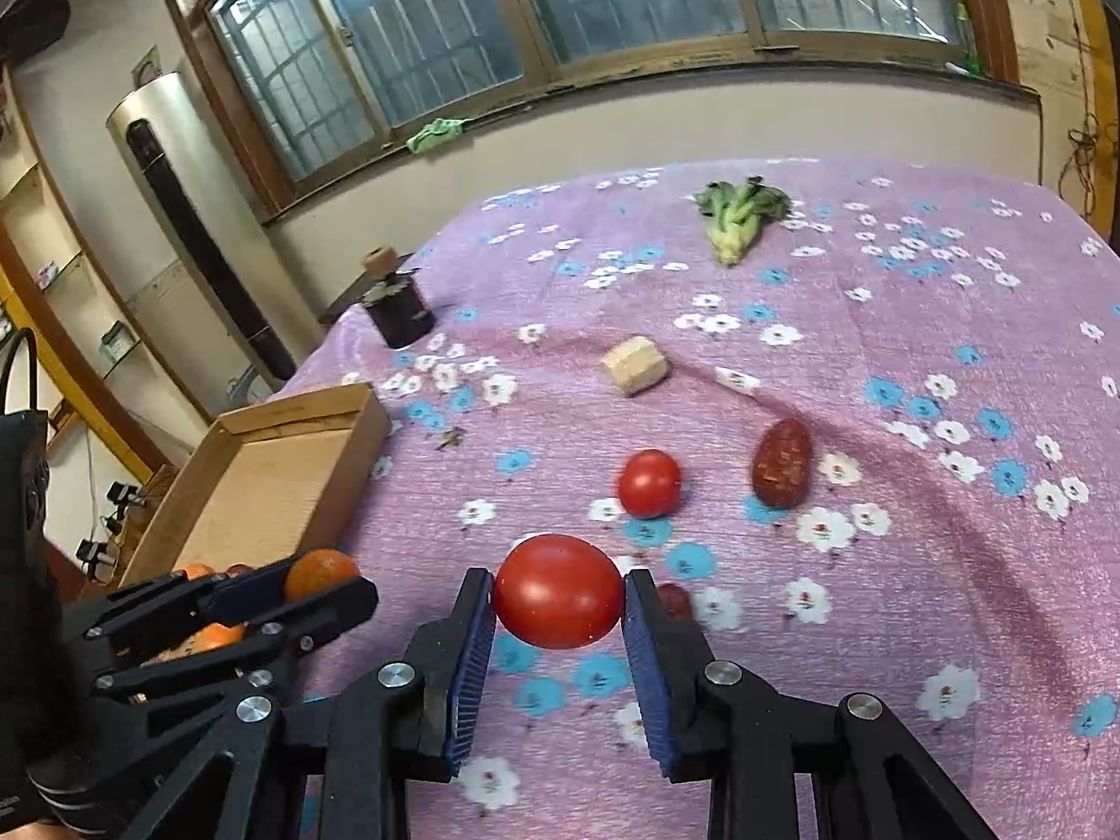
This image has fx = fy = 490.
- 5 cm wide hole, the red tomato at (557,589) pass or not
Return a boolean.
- true
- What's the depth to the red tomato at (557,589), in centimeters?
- Around 11 cm.
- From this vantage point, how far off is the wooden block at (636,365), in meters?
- Depth: 0.27 m.
